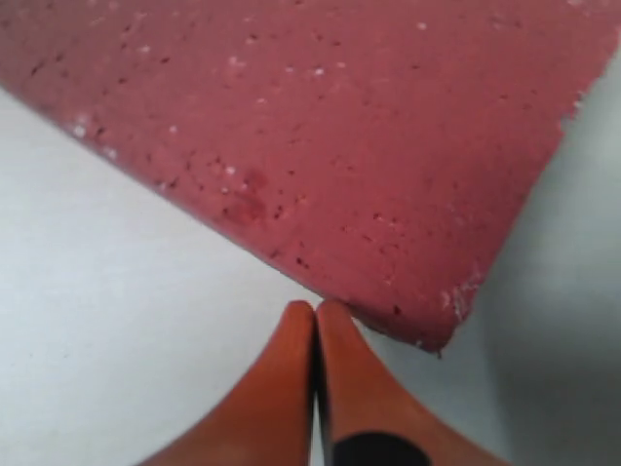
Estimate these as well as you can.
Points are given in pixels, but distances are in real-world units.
Q: Distance between the spot at 45,380 and the spot at 174,373 please
Roughly is fine. Use a full sentence.
A: The segment joining the spot at 45,380 and the spot at 174,373 has a length of 4 centimeters.
Q: how much behind the spot at 268,233 is the spot at 45,380
Roughly is fine. Use a full sentence.
A: From the viewpoint, the spot at 45,380 is farther than the spot at 268,233 by approximately 3 centimeters.
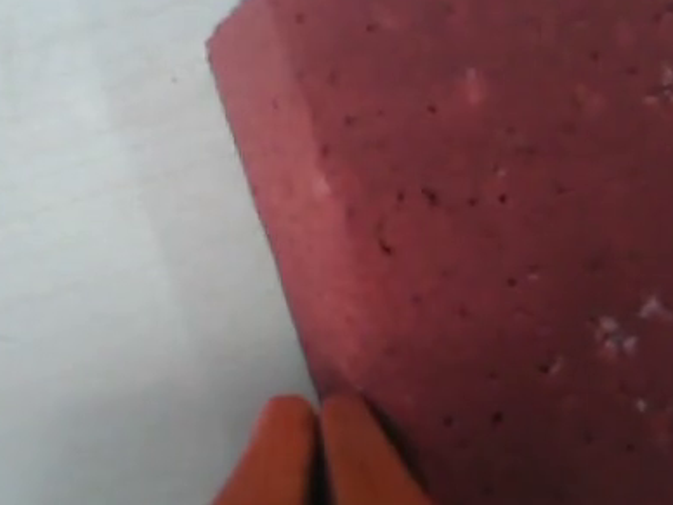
Q: Distance between the spot at 337,2 and the spot at 601,429 please
Roughly is fine. Use a full sentence.
A: The segment joining the spot at 337,2 and the spot at 601,429 has a length of 7 centimeters.
Q: how much behind the spot at 653,250 is the spot at 321,396
Roughly is fine. Use a full sentence.
A: From the viewpoint, the spot at 321,396 is farther than the spot at 653,250 by approximately 2 centimeters.
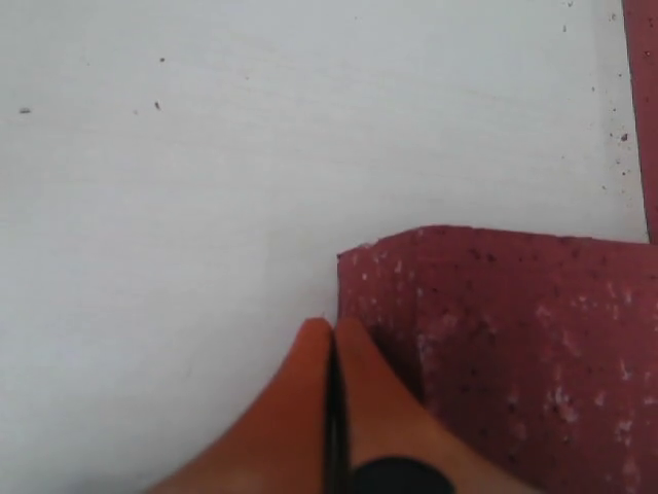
Q: Distance between the spot at 520,178 and the spot at 135,243 please
Roughly is fine. Use a full sentence.
A: The segment joining the spot at 520,178 and the spot at 135,243 has a length of 13 centimeters.
